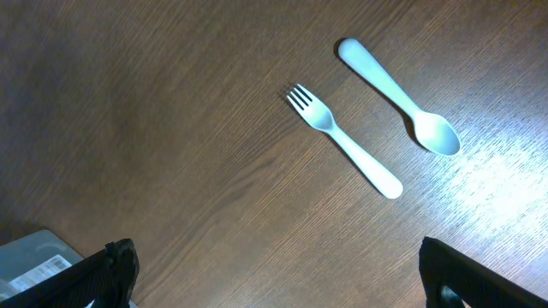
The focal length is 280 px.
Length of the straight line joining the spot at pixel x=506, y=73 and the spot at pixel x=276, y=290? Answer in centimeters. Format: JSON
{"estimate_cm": 34.0}
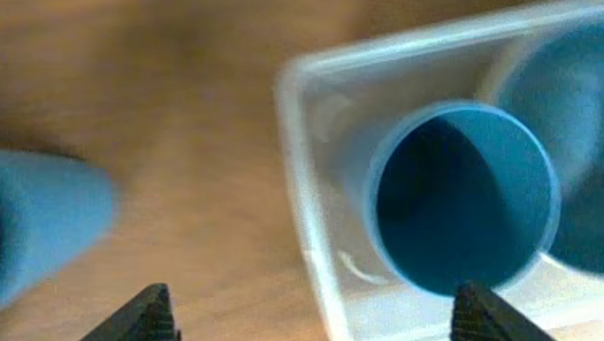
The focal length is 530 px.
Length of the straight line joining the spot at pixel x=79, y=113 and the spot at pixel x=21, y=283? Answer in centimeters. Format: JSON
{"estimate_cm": 17.2}
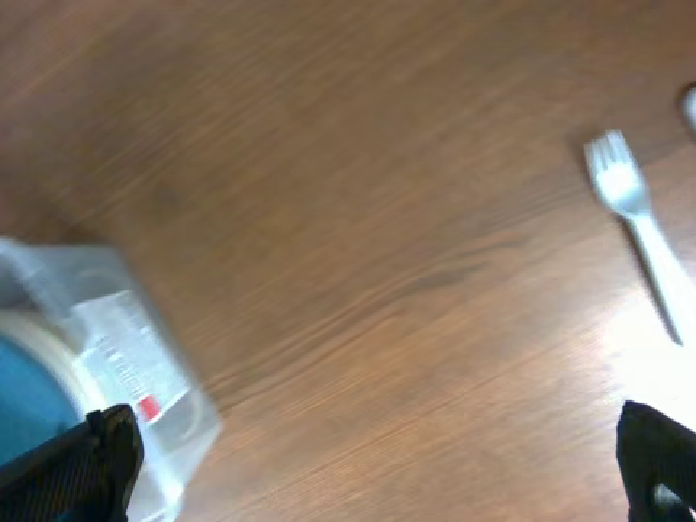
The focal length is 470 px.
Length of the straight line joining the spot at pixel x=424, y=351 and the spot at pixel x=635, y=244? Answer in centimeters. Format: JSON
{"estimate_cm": 16.0}
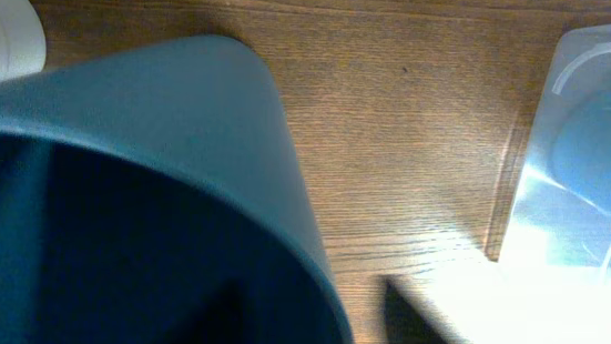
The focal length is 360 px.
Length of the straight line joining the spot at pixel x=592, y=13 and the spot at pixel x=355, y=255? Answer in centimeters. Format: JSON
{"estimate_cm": 20.0}
